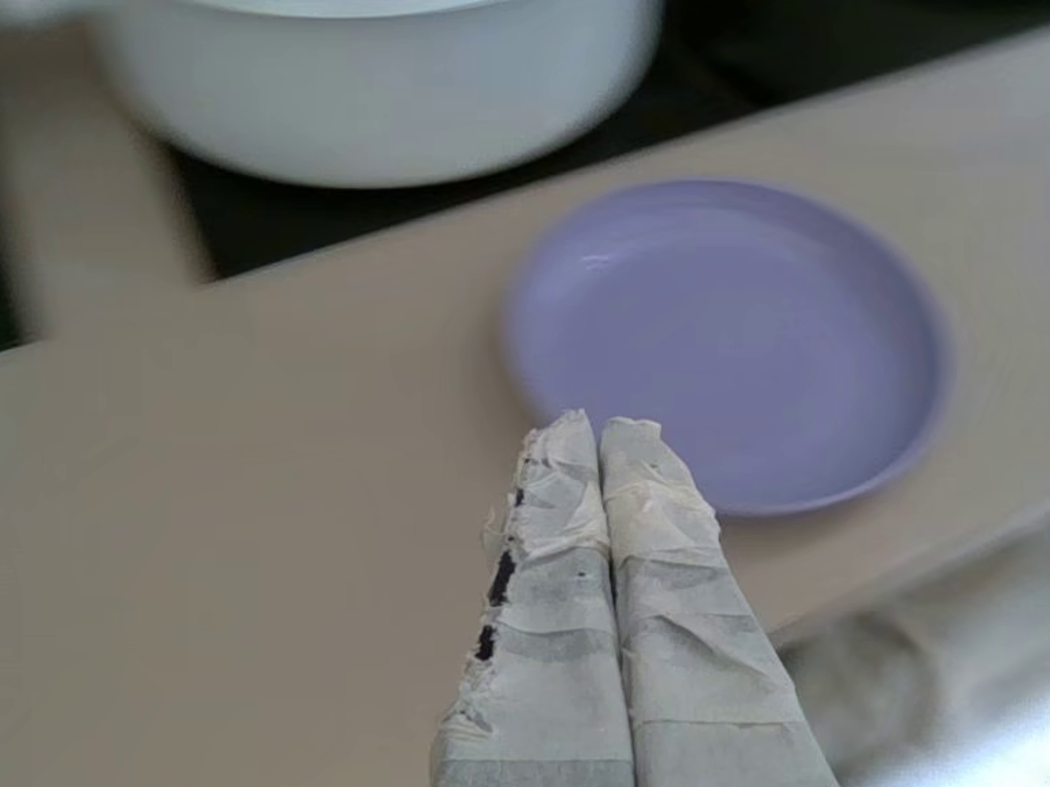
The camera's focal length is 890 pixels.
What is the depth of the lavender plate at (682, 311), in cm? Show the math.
True size ≈ 20.1 cm
Edges: (543, 238), (928, 440)
Size in pixels = √((928 - 543)² + (440 - 238)²) = 435 px
Distance = focal length · true size / size in pixels = 890 · 20.1 / 435 = 41.1 cm
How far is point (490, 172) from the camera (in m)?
0.494
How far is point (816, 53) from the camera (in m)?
0.582
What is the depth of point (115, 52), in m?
0.475
